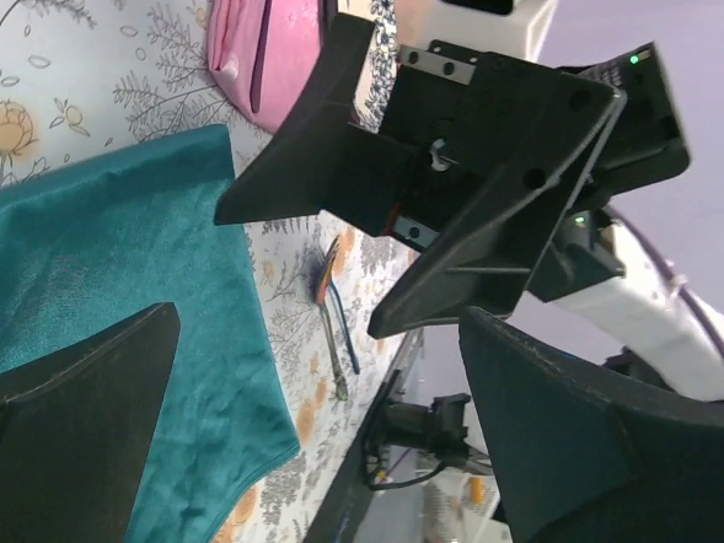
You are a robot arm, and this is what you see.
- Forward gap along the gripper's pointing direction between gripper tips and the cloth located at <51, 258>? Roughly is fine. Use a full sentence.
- Only counting the approach direction, the cloth located at <51, 258> is forward of the fingertip plane by 4 centimetres.
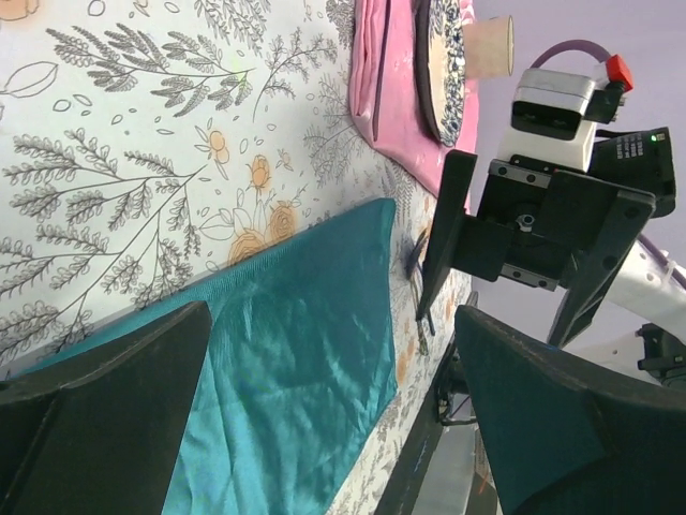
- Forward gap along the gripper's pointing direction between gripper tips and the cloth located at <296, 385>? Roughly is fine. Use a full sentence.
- Only counting the approach direction, the cloth located at <296, 385> is forward of the fingertip plane by 4 centimetres.
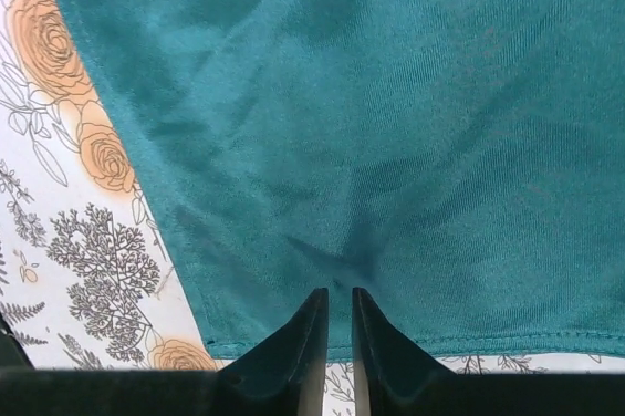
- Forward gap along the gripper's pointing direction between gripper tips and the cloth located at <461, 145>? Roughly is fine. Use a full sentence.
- Only counting the approach direction, the cloth located at <461, 145> is forward of the fingertip plane by 2 centimetres.
